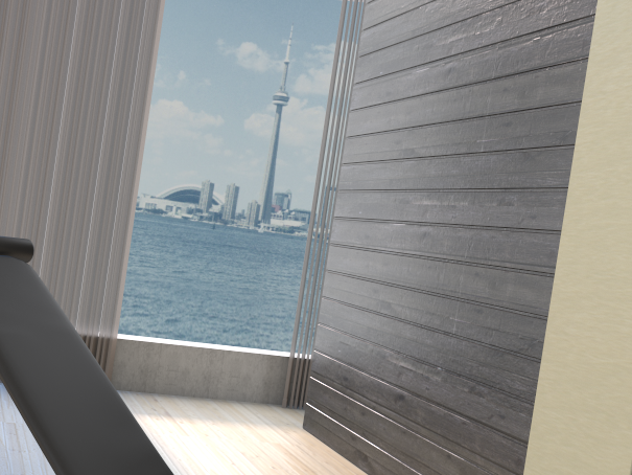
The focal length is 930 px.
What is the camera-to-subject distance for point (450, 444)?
3.13 meters

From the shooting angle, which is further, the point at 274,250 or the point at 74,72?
the point at 274,250

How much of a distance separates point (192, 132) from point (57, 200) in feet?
101

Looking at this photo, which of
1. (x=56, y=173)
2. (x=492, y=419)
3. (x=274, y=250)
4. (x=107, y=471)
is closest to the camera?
(x=107, y=471)

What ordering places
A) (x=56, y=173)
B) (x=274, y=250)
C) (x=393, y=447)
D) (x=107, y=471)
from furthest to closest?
1. (x=274, y=250)
2. (x=56, y=173)
3. (x=393, y=447)
4. (x=107, y=471)

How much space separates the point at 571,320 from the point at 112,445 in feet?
5.19

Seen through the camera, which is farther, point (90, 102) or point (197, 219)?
point (197, 219)

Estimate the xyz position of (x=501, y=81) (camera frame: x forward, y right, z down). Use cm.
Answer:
(317, 62, -52)

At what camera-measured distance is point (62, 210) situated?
4.39 m

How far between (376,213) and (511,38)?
1.05 metres

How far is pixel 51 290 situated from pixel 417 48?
80.6 inches

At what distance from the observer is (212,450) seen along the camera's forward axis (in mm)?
3661

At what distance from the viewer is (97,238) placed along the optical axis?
4.47 metres

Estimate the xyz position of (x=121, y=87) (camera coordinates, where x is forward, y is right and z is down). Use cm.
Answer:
(451, -95, -73)

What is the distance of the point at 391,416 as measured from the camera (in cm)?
356

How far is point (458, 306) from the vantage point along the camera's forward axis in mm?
3217

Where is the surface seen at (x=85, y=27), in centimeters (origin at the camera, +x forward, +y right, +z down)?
(442, -111, -101)

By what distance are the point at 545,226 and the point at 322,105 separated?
3166 centimetres

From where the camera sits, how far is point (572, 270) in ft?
4.01

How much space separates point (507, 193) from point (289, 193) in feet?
102

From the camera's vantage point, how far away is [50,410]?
2423mm

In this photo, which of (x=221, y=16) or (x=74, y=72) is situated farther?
(x=221, y=16)

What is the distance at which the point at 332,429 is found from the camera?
405 centimetres
